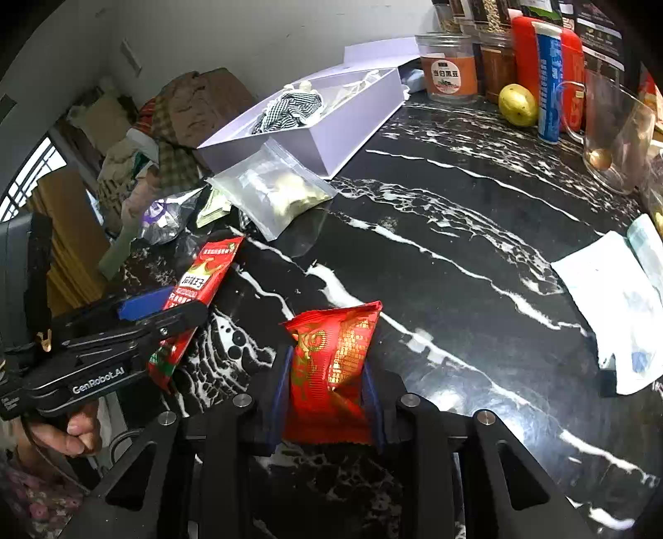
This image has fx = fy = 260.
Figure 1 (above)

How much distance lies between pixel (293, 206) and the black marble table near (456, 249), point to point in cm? 13.0
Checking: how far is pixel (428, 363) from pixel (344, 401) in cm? 5.0
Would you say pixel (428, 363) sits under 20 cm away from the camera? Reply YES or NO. YES
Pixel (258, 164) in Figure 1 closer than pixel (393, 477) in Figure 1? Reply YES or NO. NO
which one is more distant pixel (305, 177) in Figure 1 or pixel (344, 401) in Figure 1 pixel (305, 177) in Figure 1
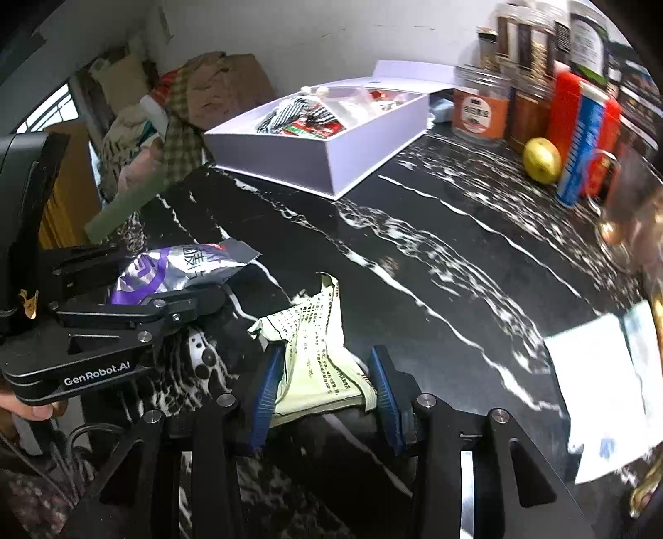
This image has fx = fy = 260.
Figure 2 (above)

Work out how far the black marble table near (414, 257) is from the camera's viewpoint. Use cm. 16.9
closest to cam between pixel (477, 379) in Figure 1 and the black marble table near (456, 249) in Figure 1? pixel (477, 379) in Figure 1
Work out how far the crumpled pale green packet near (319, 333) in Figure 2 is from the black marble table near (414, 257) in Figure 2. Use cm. 9.2
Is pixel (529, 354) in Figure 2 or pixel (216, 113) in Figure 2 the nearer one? pixel (529, 354) in Figure 2
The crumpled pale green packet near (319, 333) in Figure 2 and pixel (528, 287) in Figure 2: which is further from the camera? pixel (528, 287) in Figure 2
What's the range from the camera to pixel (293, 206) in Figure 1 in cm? 20.6
